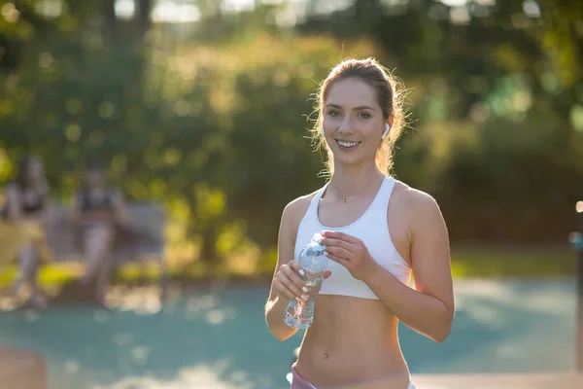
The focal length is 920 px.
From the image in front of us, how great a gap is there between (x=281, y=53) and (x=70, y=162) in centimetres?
361

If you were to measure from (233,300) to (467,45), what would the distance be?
1468 centimetres

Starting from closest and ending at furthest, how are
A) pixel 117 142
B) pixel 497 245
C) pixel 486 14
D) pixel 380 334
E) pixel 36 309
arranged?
pixel 380 334 < pixel 36 309 < pixel 117 142 < pixel 497 245 < pixel 486 14

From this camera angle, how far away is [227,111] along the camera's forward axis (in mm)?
13508

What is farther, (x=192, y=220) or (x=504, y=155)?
(x=504, y=155)

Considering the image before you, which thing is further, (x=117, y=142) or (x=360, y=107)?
(x=117, y=142)

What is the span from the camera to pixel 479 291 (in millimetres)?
12359

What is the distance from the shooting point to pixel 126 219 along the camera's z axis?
37.7ft

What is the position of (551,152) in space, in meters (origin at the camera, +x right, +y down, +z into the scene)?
(5.17, -0.84, 18.36)

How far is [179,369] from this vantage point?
7980mm

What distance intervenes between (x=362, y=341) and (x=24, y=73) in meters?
11.6

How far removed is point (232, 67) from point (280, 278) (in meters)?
11.4

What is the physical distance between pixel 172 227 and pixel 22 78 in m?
3.10

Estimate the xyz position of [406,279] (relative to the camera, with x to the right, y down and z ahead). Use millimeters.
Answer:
(362, 267, 2896)

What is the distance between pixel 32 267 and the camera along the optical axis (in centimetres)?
1088

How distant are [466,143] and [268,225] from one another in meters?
6.64

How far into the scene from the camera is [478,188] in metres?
18.4

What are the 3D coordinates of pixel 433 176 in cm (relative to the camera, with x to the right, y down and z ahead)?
(275, -35, 1784)

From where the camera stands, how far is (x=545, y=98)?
24.3 metres

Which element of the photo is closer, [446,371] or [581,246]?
[581,246]

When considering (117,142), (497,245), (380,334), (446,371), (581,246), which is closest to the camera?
(380,334)

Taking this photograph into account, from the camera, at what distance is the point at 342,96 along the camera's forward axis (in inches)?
115

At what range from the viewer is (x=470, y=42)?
23.9m
